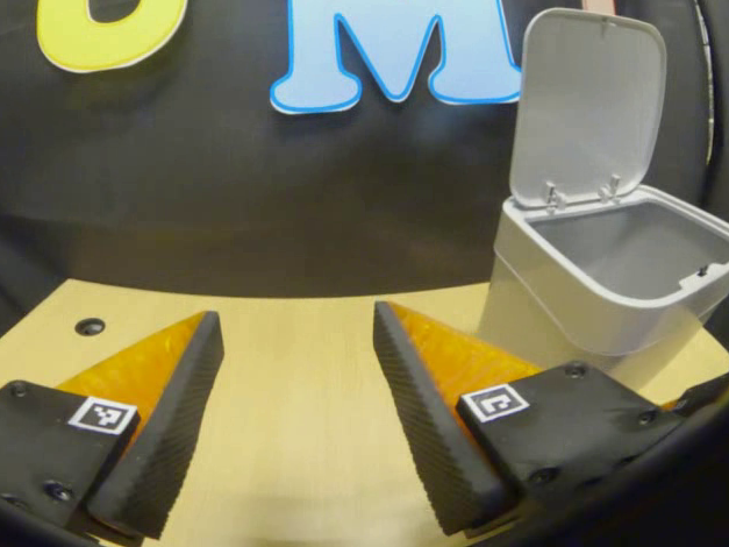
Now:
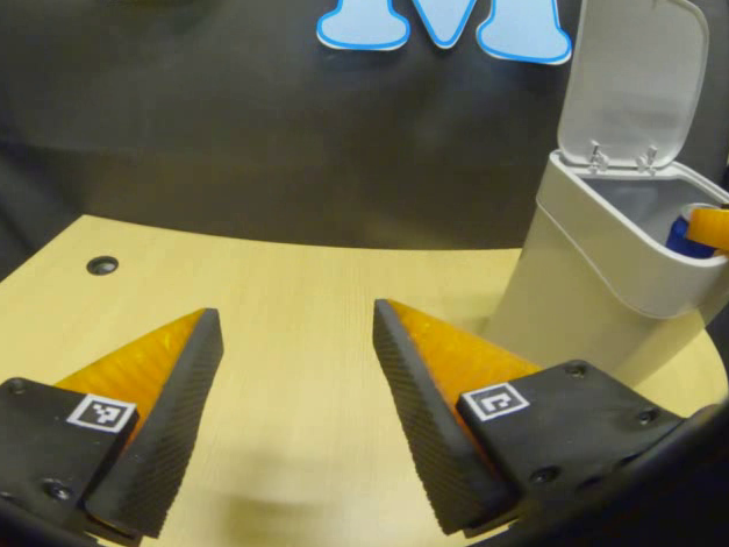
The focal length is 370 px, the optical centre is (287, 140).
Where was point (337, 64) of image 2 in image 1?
[294, 126]
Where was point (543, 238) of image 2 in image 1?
[502, 285]
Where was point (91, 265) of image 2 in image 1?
[79, 327]
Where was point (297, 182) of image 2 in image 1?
[268, 240]
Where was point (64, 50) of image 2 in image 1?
[33, 121]
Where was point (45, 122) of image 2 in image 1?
[22, 191]
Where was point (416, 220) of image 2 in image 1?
[390, 266]
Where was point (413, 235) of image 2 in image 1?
[389, 280]
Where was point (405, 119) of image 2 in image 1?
[366, 172]
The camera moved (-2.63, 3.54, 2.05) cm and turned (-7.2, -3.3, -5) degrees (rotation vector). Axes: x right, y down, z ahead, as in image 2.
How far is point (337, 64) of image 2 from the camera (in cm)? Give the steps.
In image 1: (294, 126)
Lens distortion: too large to triangulate
Depth ≈ 55.0 cm
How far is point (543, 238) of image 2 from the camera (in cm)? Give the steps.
In image 1: (502, 285)
Lens distortion: too large to triangulate
Depth ≈ 26.8 cm
